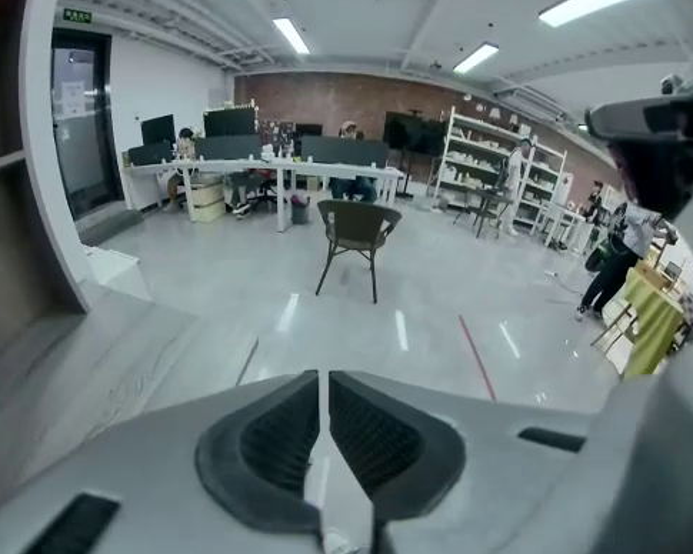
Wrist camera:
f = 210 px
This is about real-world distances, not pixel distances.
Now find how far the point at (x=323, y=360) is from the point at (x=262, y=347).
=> ~0.33 m
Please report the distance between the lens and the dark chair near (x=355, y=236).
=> ~1.27 m
